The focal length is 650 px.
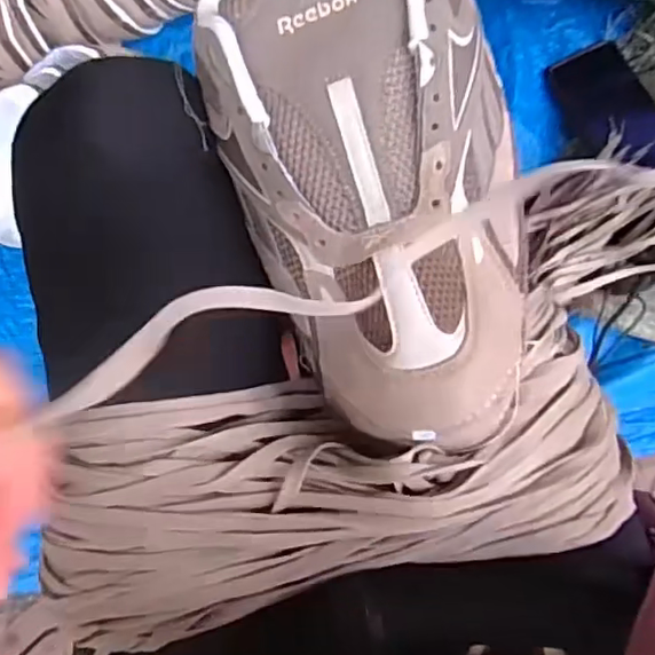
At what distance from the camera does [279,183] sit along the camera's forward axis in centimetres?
28.9

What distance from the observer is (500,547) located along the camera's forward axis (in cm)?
32.9

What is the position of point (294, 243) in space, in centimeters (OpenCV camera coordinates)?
(-1.8, -4.0, 30.6)

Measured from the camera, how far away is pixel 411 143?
286 millimetres

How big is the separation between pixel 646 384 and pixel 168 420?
2.198ft

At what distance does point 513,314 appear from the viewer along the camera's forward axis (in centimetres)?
30.8

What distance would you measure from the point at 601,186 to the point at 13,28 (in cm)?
62.9

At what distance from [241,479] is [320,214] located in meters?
0.128

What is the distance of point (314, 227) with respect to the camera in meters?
0.295

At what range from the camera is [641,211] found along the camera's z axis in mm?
741

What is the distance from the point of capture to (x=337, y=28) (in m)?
0.271

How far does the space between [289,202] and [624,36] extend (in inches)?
26.88

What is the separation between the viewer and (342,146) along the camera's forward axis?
0.282m

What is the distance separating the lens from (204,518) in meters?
0.304

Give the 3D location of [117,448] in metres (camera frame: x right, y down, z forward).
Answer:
(-0.102, 0.057, 0.299)

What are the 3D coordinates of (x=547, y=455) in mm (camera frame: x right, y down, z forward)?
(101, 60, 327)
